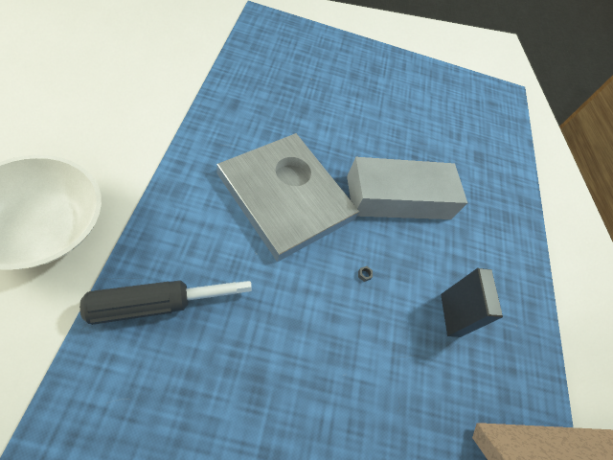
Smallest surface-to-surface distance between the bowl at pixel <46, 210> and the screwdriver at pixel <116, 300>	2.7 cm
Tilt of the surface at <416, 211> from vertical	0 degrees
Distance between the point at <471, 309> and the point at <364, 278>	7.4 cm
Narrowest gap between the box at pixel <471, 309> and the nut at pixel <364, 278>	5.5 cm
